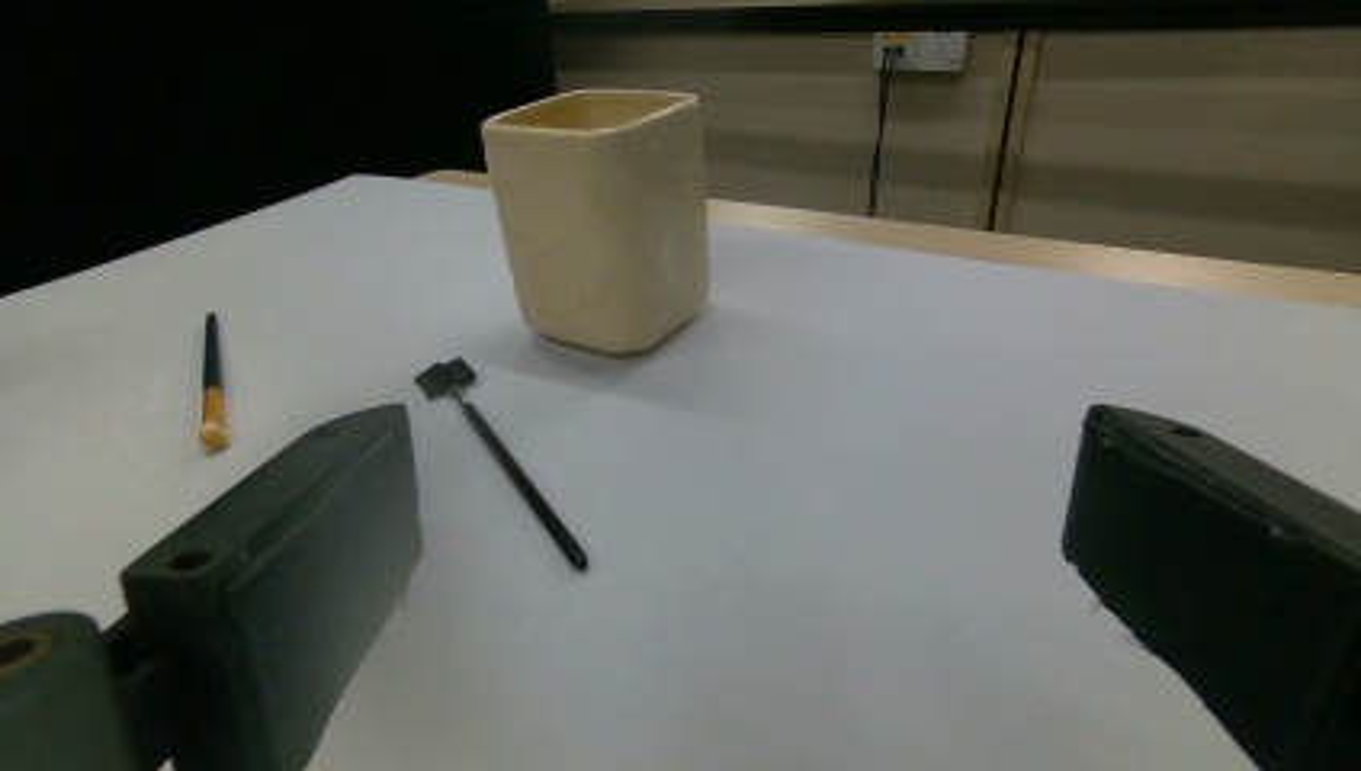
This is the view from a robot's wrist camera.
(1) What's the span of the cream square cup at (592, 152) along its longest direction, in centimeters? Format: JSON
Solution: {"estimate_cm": 13.8}
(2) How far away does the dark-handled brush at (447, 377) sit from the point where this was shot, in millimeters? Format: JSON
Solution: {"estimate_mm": 335}
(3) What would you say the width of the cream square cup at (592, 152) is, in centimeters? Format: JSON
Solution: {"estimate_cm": 9.6}
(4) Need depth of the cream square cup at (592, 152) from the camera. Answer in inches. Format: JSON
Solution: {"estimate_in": 11.2}
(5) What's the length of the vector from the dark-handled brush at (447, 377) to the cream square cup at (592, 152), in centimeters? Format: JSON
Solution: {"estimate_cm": 12.9}
